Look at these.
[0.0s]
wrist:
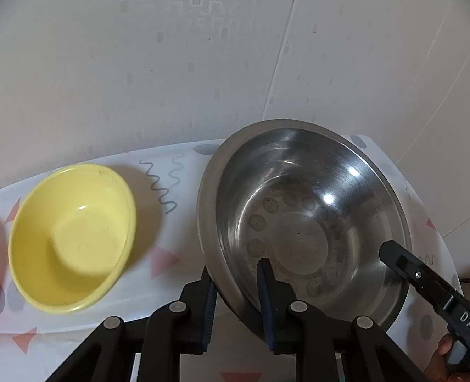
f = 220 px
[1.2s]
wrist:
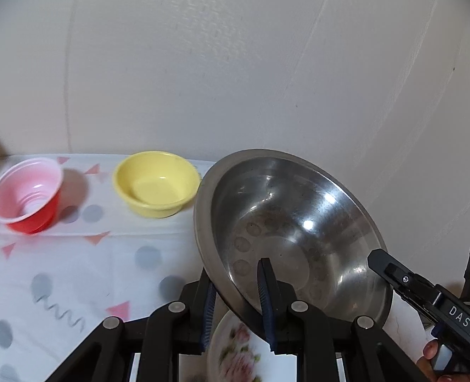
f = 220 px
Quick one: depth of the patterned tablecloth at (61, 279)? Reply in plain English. That's 0.149 meters.
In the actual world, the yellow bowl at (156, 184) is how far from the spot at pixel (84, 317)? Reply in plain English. Approximately 0.199 meters.
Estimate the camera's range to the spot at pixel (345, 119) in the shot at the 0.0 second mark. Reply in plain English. 0.341 meters.
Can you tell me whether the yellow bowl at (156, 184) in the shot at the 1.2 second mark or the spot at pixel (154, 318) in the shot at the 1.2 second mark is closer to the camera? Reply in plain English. The spot at pixel (154, 318) in the shot at the 1.2 second mark sits closer.
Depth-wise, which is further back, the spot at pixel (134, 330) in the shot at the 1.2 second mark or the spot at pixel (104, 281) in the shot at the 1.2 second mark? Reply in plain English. The farther one is the spot at pixel (104, 281) in the shot at the 1.2 second mark.
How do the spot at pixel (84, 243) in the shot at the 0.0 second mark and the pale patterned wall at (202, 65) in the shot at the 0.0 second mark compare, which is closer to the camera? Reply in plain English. The spot at pixel (84, 243) in the shot at the 0.0 second mark is nearer the lens.
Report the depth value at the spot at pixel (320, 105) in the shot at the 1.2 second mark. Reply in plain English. Looks like 0.416 meters.
